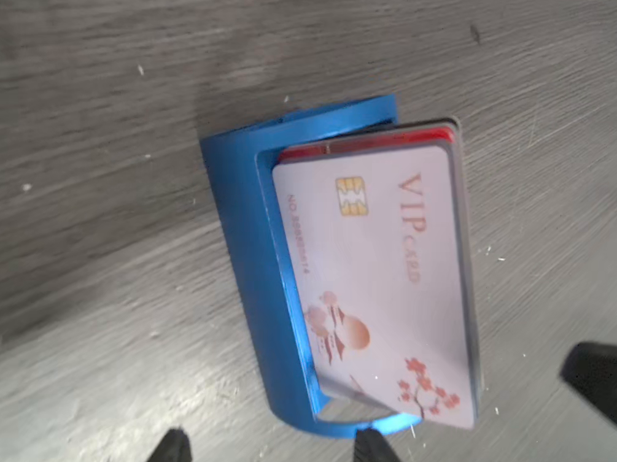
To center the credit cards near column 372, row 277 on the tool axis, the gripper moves 0.04 metres right and 0.02 metres up.
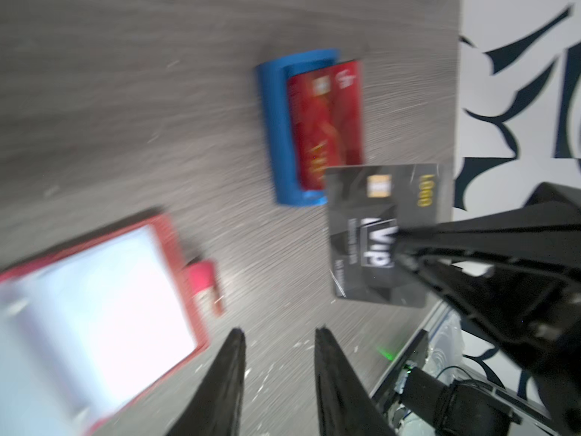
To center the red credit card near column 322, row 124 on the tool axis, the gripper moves 0.04 metres right and 0.05 metres up.
